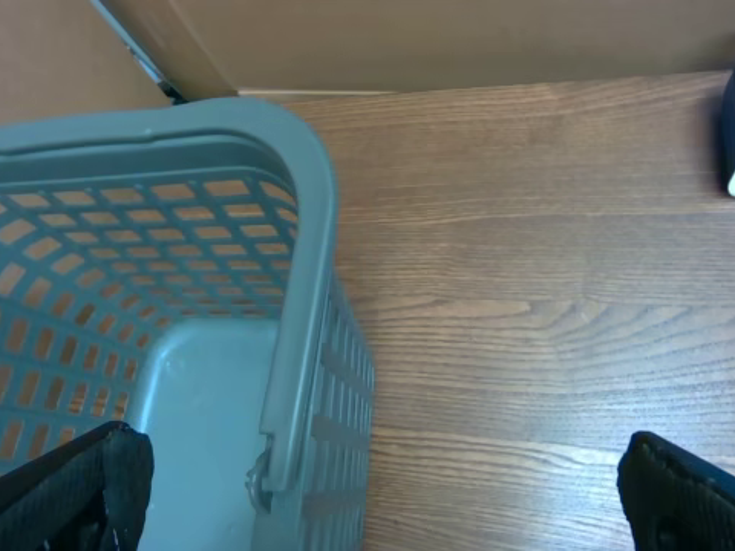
Measured from the fingertips, the grey basket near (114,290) is 395 mm away.
